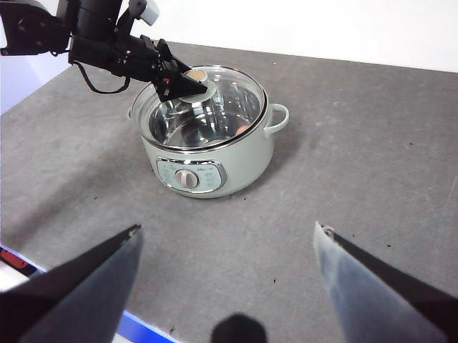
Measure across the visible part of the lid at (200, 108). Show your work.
Actual size ≈ 23.0 cm
Endpoints: (141, 132), (259, 85)
Size in pixels = √((259 − 141)² + (132 − 85)²) = 127 px
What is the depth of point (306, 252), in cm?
51.1
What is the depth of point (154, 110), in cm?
61.5
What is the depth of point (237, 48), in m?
1.014
